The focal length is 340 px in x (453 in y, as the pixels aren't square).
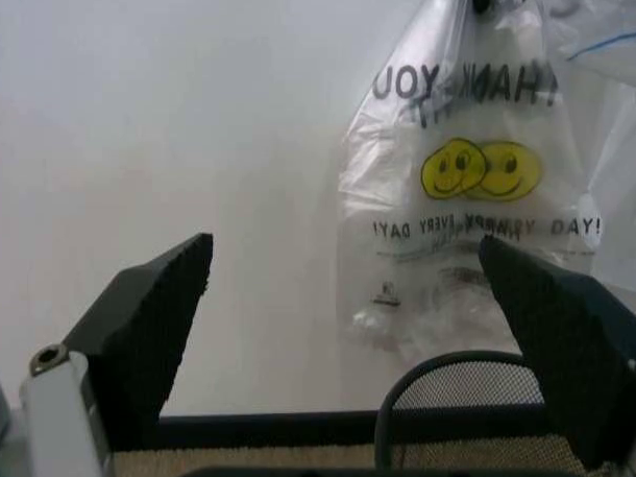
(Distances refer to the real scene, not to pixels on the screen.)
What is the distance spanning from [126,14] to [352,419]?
561 millimetres

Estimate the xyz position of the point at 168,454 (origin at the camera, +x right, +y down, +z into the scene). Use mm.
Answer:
(-256, 277, 573)

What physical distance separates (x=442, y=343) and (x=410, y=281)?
106 millimetres

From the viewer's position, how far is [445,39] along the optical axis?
1.340 feet

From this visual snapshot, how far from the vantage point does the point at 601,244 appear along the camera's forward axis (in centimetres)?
38.7

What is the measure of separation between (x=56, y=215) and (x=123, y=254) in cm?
10.0

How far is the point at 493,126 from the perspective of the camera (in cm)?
43.5

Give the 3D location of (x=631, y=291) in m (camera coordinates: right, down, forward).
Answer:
(0.351, 0.045, 0.377)

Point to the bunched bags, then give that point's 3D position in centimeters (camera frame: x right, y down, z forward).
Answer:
(465, 191), at (20.3, -4.8, 46.5)

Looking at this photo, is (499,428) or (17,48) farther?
(17,48)

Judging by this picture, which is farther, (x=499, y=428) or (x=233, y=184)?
(x=233, y=184)

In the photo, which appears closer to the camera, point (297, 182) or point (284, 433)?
point (297, 182)

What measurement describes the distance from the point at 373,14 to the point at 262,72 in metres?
0.155

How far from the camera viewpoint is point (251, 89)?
455mm

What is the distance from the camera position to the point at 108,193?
0.484 metres

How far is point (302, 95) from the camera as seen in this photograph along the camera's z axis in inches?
18.07

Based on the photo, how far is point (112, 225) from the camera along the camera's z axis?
19.48 inches

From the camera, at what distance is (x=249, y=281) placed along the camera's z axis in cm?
52.0
